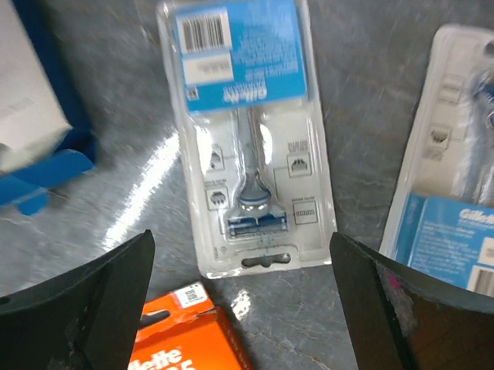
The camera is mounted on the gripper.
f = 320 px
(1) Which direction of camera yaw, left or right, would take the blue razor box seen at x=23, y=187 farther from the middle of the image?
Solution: Right.
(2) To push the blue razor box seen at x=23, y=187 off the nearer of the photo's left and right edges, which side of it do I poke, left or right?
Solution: Right.
